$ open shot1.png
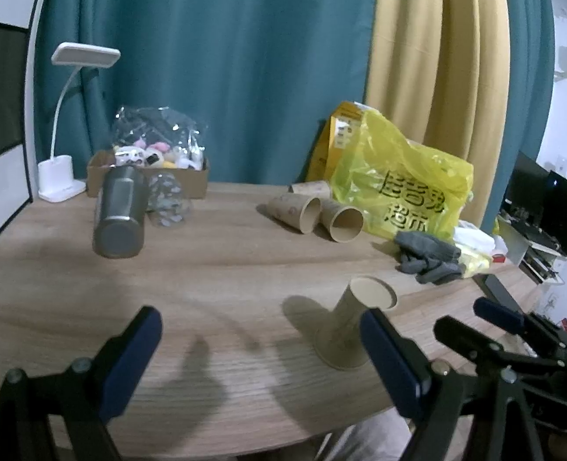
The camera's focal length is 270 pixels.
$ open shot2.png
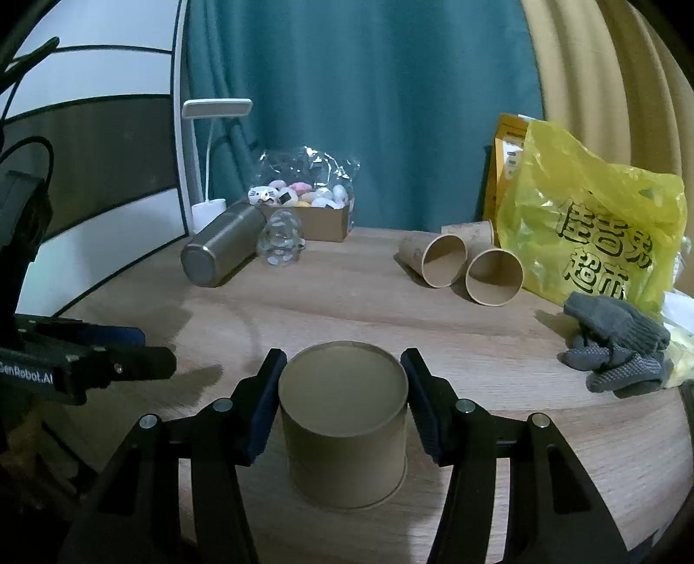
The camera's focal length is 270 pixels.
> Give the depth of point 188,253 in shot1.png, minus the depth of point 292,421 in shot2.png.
0.281 m
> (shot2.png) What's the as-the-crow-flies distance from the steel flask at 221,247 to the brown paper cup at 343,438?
roughly 0.319 m
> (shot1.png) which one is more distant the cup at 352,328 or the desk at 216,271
the desk
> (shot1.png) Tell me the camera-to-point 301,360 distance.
roughly 0.249 m
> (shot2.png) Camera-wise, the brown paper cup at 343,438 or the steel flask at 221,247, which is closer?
the brown paper cup
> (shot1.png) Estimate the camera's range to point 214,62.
roughly 0.510 m
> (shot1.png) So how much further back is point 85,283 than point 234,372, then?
roughly 0.037 m
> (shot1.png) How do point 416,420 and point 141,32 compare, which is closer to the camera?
point 416,420
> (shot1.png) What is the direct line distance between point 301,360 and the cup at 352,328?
roughly 0.063 m
